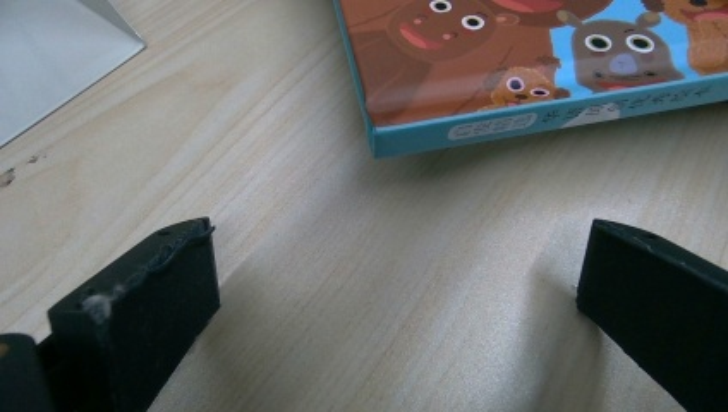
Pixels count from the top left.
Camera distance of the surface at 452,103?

Roughly 7.8 centimeters.

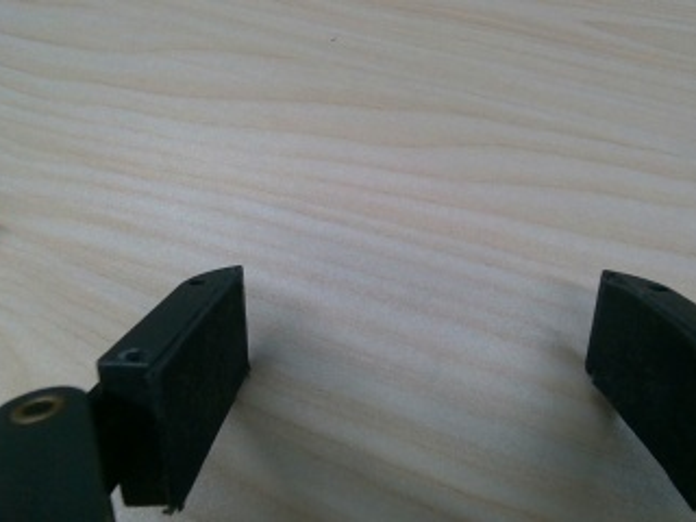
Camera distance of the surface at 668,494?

Roughly 8.8 centimeters.

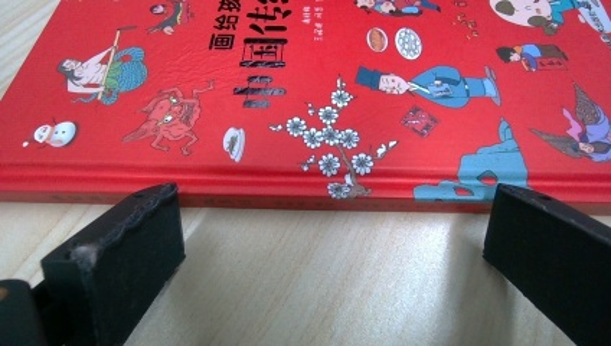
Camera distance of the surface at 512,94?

Roughly 10.1 centimeters.

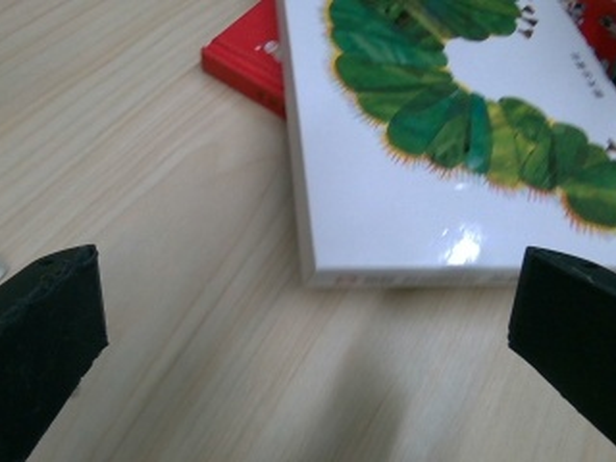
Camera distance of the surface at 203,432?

Roughly 10.9 centimeters.

